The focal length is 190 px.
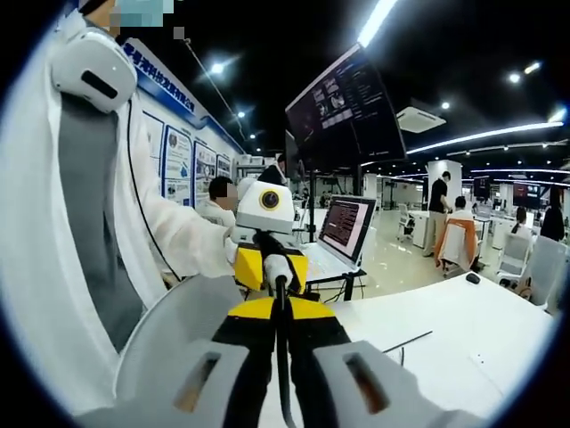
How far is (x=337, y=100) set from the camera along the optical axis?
51.9 centimetres

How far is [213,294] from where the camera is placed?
0.380m

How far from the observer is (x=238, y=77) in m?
2.041

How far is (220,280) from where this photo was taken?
0.432 m

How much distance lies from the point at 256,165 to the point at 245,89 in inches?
79.60

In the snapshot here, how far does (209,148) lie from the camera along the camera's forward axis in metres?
2.740

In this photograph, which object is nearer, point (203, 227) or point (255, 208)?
point (255, 208)

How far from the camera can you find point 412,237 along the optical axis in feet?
12.290

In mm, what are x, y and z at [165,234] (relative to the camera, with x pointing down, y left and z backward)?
(39, 229, -302)

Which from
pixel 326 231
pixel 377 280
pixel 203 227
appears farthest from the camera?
pixel 377 280

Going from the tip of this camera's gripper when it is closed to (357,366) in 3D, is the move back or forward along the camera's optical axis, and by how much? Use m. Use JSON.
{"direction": "back", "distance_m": 0.081}

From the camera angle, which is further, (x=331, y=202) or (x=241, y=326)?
(x=331, y=202)

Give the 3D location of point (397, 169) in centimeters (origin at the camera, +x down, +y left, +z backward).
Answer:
(-141.4, -354.5, -505.0)

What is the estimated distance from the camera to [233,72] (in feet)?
6.301

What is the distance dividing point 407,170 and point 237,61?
18.332 feet

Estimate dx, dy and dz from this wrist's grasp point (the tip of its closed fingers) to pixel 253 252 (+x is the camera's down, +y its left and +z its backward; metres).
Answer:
(-0.029, 0.032, -0.034)

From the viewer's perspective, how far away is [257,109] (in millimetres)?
3078

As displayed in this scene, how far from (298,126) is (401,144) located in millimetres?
526

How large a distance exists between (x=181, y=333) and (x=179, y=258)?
5.67 inches

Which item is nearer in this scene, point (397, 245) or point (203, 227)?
point (203, 227)

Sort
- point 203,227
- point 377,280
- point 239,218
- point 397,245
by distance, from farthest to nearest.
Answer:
point 397,245, point 377,280, point 203,227, point 239,218

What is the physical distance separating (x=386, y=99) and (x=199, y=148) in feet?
8.595

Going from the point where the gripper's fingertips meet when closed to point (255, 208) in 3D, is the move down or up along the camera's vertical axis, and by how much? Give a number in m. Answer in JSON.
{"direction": "up", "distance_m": 0.070}

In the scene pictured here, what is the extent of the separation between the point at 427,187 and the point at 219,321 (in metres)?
6.524

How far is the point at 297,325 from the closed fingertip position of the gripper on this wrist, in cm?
5.0

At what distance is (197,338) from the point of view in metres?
0.265

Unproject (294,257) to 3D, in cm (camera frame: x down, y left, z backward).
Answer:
(3.9, -0.8, -17.0)
